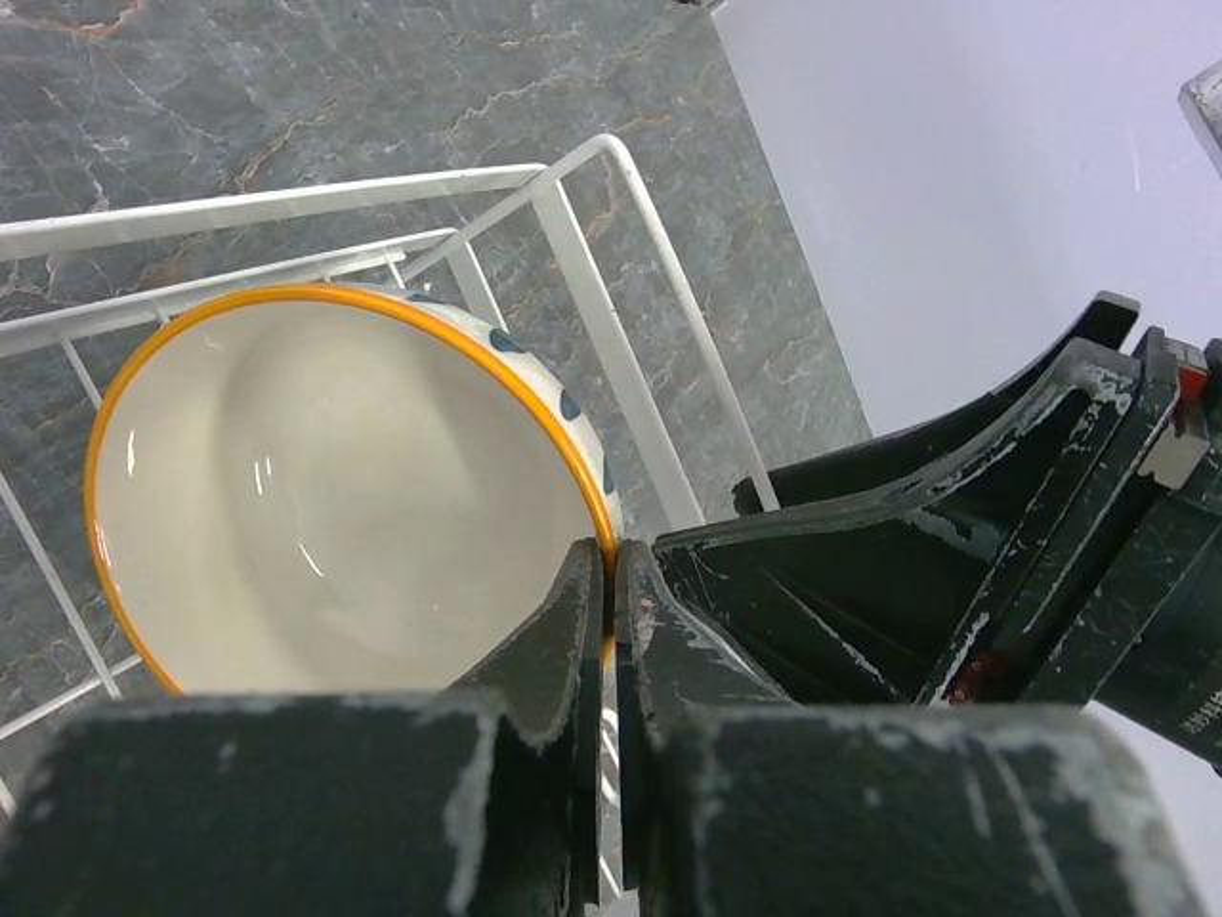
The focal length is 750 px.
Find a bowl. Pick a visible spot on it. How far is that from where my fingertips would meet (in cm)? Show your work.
Where the fingertips would meet: pixel (610, 553), depth ≈ 14.9 cm
Bowl: pixel (346, 486), depth ≈ 16.9 cm
Ahead = object depth − fingertip depth = 16.9 − 14.9 = 2.0 cm
Right of the fingertips ≈ -6.0 cm
Down from the fingertips ≈ -1.3 cm
Straight-line distance = √(ahead² + right² + down²) = √(2.0² + (-6.0)² + (-1.3)²) = 6.5 cm
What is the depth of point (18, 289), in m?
0.223
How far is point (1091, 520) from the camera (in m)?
0.126
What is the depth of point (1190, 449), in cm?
12.1
